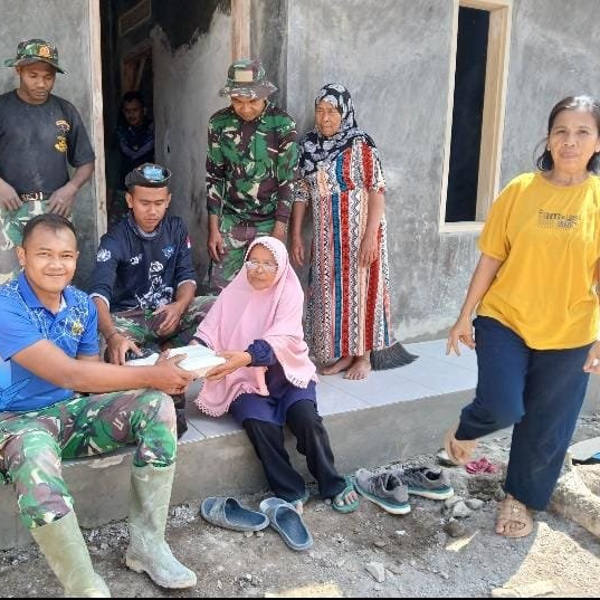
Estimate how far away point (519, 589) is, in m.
2.533
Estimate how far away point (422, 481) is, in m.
3.197
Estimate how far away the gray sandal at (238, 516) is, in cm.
287.3
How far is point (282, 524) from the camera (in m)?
2.824
